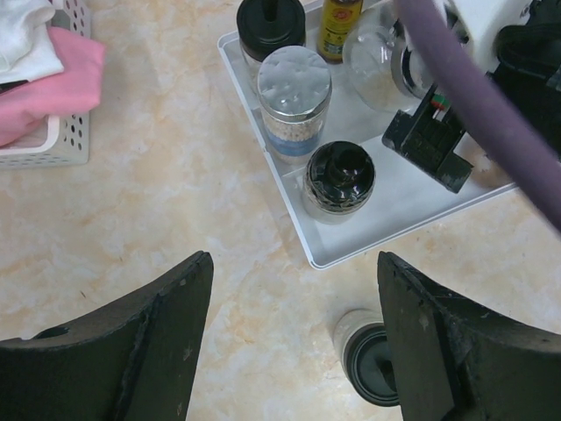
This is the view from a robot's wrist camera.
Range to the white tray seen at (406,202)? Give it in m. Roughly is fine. 0.42
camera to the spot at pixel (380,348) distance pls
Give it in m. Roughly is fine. 0.30
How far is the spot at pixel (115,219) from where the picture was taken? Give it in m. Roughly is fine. 0.44
